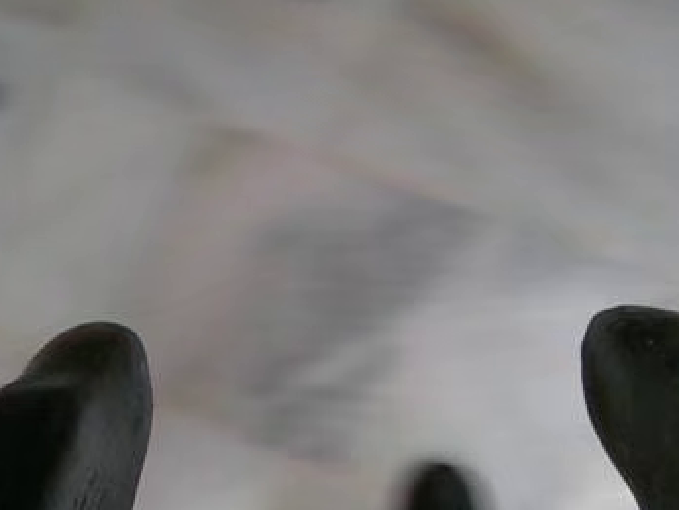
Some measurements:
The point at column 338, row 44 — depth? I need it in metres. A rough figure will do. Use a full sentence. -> From where the picture was taken, the point at column 338, row 44 is about 0.76 m away.
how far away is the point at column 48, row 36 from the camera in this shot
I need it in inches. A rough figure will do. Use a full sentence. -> Seen from the camera, the point at column 48, row 36 lies at a depth of 30 in.
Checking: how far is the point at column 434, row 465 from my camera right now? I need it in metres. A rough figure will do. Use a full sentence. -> The point at column 434, row 465 sits 0.63 m from the camera.
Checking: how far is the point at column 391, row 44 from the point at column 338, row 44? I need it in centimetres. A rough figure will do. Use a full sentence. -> The distance of the point at column 391, row 44 from the point at column 338, row 44 is about 5 cm.
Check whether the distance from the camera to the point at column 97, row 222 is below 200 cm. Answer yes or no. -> Yes
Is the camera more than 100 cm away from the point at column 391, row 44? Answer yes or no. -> No
